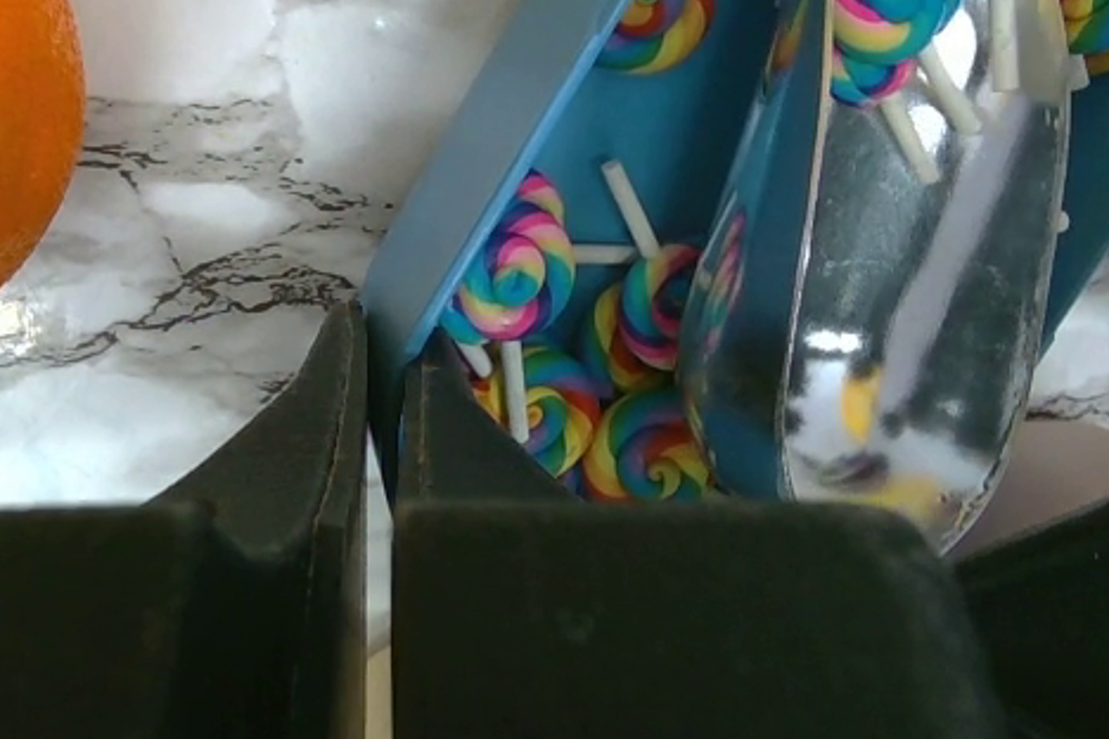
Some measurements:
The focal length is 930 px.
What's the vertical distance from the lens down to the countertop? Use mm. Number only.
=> 157
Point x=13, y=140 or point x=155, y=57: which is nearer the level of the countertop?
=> point x=155, y=57
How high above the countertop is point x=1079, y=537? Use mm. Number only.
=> 84
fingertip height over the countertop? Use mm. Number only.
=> 22
